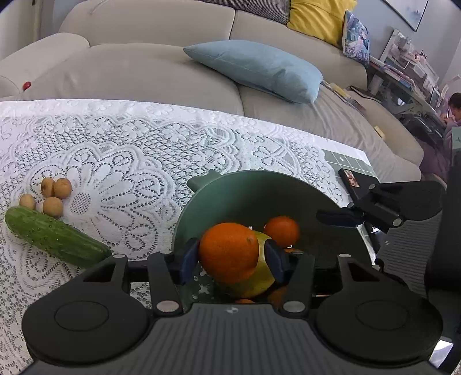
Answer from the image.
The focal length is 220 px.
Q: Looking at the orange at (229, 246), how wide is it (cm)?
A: 3.9 cm.
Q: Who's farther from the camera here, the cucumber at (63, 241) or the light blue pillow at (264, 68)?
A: The light blue pillow.
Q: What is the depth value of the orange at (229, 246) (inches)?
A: 5.1 in.
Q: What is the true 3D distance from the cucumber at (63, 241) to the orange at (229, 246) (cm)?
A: 16.3 cm.
